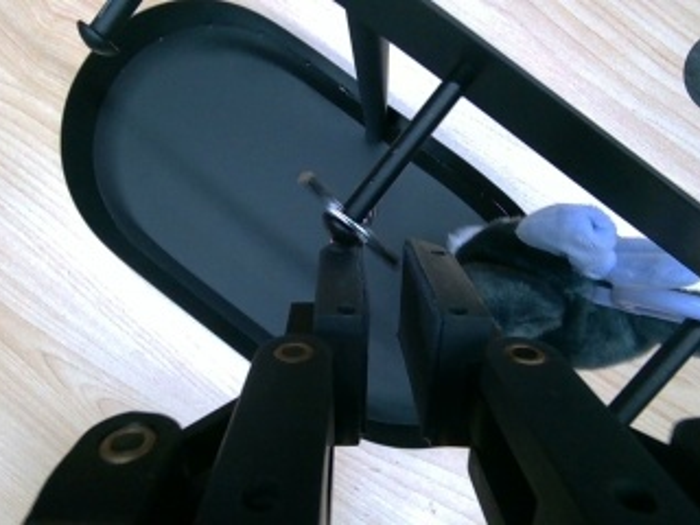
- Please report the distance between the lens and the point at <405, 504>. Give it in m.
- About 0.283 m.
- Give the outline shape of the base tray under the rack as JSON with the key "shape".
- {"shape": "elongated oval"}
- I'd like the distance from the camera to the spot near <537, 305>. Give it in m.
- Close to 0.130 m.
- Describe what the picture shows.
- A black gripper reaches toward a peg on a black rack with a rounded base, with a dark and lavender plush item beside it on a light wood-grain surface.
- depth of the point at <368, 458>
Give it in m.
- 0.283 m, roughly.
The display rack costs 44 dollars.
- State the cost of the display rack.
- The display rack costs 44 dollars.
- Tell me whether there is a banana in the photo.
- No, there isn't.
